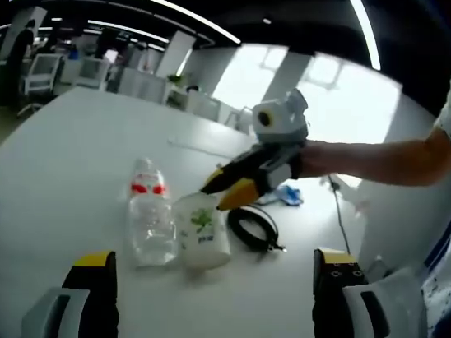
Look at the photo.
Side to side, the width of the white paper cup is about 0.05 metres.
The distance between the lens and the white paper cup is 0.19 metres.
